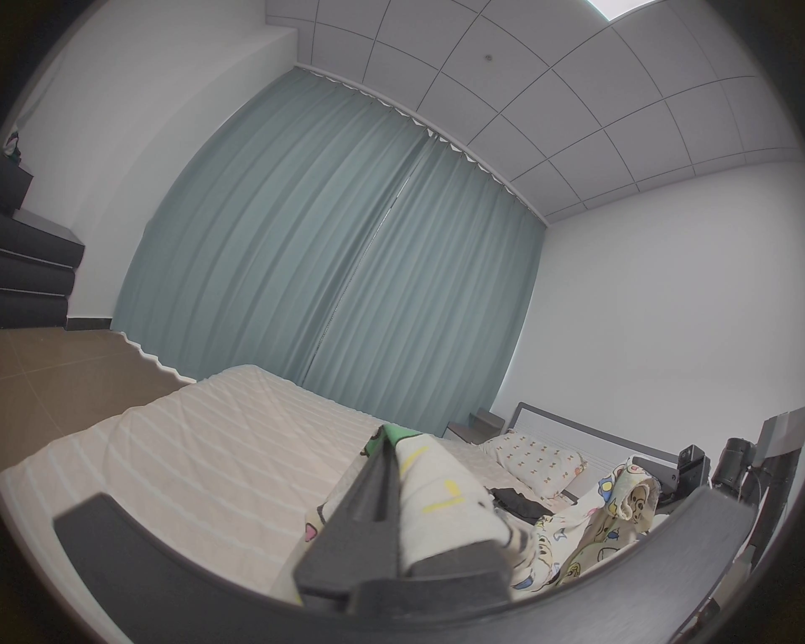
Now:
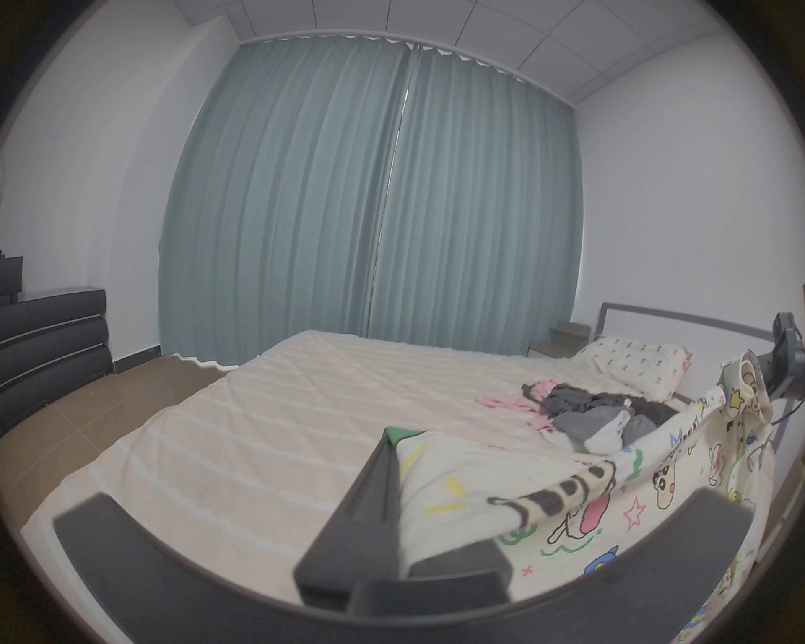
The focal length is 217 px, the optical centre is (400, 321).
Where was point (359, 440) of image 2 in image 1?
[275, 478]
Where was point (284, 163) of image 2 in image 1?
[282, 204]
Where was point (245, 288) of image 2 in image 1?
[207, 302]
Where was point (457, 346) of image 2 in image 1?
[381, 412]
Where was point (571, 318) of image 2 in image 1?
[490, 409]
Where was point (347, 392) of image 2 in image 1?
[272, 437]
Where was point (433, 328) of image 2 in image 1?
[363, 391]
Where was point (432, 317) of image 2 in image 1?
[364, 382]
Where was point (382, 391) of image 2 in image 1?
[299, 443]
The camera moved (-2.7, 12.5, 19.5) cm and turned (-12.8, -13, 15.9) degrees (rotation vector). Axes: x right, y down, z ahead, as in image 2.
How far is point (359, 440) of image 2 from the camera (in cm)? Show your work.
Same point in image 1: (275, 478)
Lens distortion: too large to triangulate
Depth by eye ≈ 37.2 cm
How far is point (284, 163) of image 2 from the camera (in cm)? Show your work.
Same point in image 1: (282, 204)
Lens distortion: too large to triangulate
Depth by eye ≈ 111.8 cm
